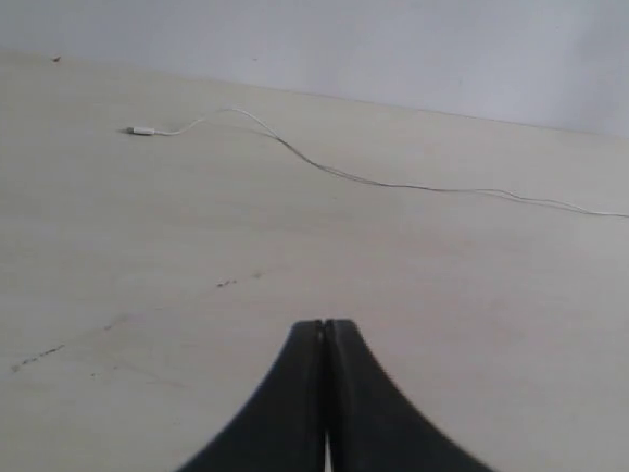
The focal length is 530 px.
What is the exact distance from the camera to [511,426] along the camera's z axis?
32.0 cm

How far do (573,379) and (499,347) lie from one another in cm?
4.9

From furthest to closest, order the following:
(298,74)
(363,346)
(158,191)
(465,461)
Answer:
(298,74), (158,191), (363,346), (465,461)

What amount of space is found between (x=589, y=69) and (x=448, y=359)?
467 mm

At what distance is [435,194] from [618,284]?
0.171m

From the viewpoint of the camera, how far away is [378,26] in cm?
60.2

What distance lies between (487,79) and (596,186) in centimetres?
17.8

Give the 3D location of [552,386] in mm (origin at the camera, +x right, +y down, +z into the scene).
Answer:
(153, 96, 349)

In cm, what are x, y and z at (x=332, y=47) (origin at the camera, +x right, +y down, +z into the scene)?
(2.2, -22.0, 61.7)

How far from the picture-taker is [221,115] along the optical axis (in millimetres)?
574

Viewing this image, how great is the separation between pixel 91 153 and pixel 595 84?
57.9 cm

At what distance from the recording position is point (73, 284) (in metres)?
0.353

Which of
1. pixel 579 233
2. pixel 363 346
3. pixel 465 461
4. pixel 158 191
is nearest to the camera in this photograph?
pixel 465 461

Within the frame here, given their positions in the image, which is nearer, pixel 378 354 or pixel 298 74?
pixel 378 354

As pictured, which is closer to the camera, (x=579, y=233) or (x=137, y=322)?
(x=137, y=322)

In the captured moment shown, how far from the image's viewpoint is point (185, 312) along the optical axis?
1.146ft

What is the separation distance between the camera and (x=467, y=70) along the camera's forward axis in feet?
2.088

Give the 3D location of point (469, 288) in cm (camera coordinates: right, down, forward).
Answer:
(11.9, 4.0, 41.2)

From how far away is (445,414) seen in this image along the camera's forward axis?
0.319 metres

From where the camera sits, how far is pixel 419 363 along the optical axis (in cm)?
34.7

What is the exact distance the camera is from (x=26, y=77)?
0.570 m

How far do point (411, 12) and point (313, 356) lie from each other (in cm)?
57.4

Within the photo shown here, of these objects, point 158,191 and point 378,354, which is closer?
point 378,354
